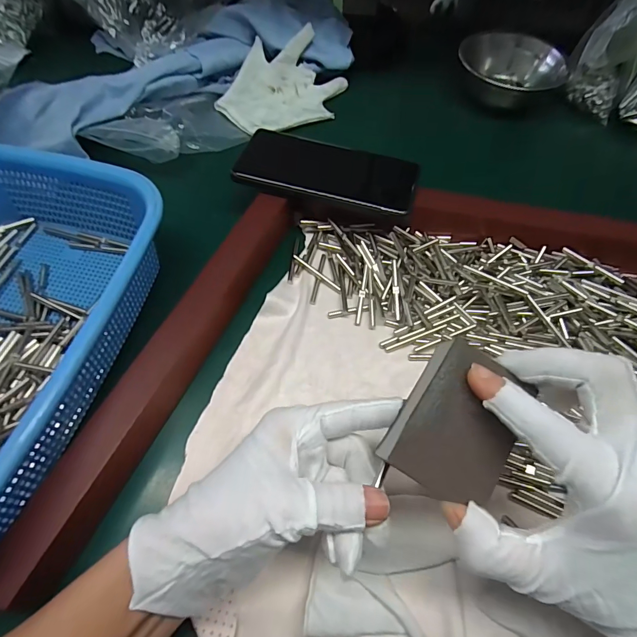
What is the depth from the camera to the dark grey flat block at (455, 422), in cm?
18.4
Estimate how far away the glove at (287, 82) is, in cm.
46.2
